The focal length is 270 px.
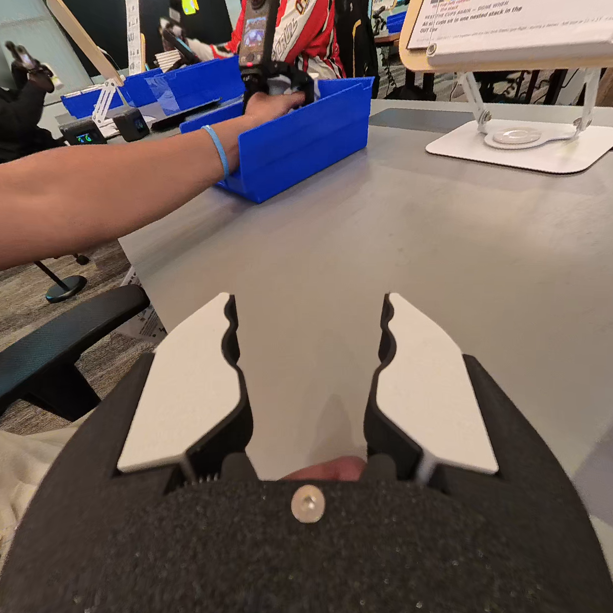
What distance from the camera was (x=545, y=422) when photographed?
0.161m

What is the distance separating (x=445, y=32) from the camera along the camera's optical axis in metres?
0.359

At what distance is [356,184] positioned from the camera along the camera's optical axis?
1.443 ft

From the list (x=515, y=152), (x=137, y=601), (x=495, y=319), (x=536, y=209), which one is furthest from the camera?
(x=515, y=152)

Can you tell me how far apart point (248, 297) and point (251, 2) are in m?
0.437

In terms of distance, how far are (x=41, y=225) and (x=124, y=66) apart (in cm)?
396.0

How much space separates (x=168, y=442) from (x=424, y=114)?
77.2 cm

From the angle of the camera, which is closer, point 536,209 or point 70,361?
point 536,209

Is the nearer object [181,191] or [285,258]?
[285,258]

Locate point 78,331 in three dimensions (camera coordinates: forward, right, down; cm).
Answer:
(37.2, -30.3, 3.4)

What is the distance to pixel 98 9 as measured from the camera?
270.0cm

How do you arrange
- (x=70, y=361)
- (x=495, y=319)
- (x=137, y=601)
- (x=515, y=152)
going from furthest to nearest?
(x=515, y=152) → (x=70, y=361) → (x=495, y=319) → (x=137, y=601)

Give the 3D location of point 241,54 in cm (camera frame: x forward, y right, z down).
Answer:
(41.1, -9.3, -36.3)

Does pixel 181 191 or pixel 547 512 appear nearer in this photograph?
pixel 547 512

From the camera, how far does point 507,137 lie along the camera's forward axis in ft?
1.385

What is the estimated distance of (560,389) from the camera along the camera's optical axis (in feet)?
0.565

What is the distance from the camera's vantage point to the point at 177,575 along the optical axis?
4.0cm

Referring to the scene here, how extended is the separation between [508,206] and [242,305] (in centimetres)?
32.7

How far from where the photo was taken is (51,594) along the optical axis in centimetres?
4.1

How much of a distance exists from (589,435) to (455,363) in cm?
14.7

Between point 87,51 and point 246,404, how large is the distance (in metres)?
1.415

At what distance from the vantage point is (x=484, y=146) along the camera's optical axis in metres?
0.438

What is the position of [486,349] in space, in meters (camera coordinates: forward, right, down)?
(0.202, 0.135, 0.033)
